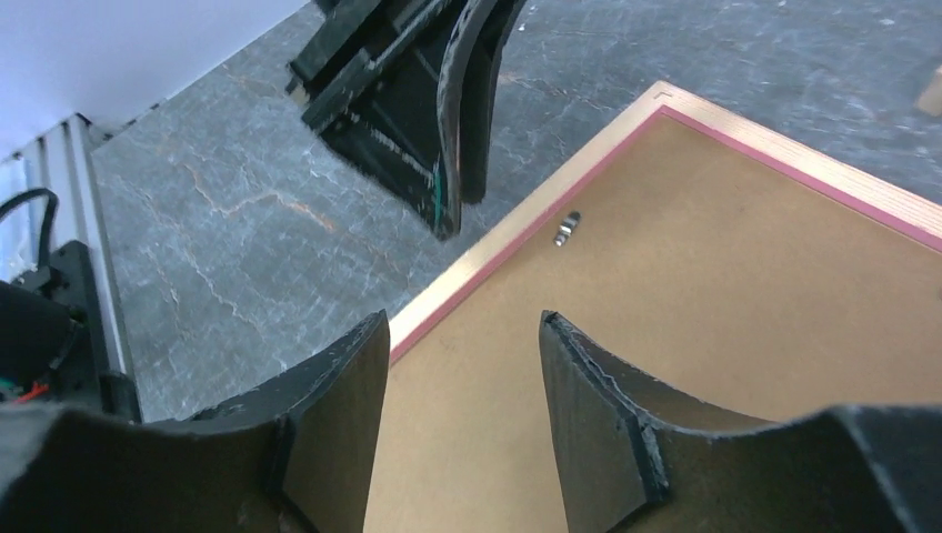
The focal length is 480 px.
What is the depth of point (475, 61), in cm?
20.4
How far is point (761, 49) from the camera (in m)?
0.303
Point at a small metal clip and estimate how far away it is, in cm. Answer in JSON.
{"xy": [573, 217], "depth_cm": 26.9}
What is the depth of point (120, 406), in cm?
31.0
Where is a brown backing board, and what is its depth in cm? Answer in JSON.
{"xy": [750, 289], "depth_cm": 22.5}
